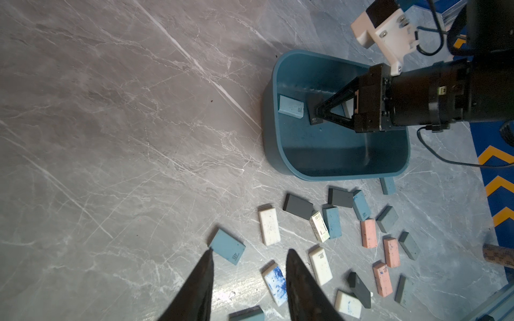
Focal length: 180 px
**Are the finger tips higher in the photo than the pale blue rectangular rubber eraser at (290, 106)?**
No

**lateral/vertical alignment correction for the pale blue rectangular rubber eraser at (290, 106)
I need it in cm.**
Right by 6.2 centimeters, then up by 2.7 centimeters

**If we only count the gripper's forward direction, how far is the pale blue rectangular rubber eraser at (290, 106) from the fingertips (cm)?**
22.8 centimeters

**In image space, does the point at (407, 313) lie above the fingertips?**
No

